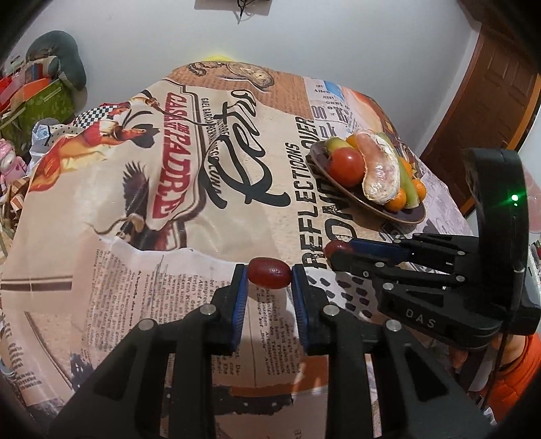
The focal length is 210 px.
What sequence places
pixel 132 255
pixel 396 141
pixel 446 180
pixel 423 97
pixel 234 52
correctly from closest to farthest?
pixel 132 255
pixel 396 141
pixel 234 52
pixel 423 97
pixel 446 180

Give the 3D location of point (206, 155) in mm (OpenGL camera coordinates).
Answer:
(-73, 69, -219)

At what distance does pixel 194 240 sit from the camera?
15.4cm

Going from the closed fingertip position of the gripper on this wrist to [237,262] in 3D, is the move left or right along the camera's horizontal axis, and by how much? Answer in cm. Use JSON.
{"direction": "left", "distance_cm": 2.6}

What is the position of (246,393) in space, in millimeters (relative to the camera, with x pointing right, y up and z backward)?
(-15, -105, -90)

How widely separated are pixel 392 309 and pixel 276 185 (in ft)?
0.55

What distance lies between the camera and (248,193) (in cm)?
20.5

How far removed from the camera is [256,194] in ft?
0.68

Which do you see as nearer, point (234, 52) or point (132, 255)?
point (132, 255)

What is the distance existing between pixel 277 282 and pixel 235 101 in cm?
30.3

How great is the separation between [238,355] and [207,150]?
0.22m

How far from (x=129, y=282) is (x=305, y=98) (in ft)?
1.65

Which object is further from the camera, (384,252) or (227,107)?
(227,107)

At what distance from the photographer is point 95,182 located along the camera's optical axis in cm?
13.9

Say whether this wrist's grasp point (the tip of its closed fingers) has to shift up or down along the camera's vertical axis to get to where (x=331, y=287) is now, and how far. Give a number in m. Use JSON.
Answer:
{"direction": "down", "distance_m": 0.023}

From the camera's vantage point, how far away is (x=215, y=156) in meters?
0.21

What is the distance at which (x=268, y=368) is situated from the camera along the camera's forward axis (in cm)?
10.4

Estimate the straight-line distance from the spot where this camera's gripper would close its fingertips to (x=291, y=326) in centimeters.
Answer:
4.5

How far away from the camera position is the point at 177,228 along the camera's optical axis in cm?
15.7

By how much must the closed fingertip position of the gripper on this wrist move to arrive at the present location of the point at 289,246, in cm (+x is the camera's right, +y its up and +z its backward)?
(1.6, 0.9, -5.1)

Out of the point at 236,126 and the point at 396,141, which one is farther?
the point at 396,141

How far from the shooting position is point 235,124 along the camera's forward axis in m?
0.26

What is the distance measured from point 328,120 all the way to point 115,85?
1277mm

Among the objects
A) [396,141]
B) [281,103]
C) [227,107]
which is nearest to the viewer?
[227,107]

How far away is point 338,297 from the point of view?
0.15 m

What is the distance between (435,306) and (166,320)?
0.16 metres

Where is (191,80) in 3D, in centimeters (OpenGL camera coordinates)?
(-15.9, 27.2, -32.7)
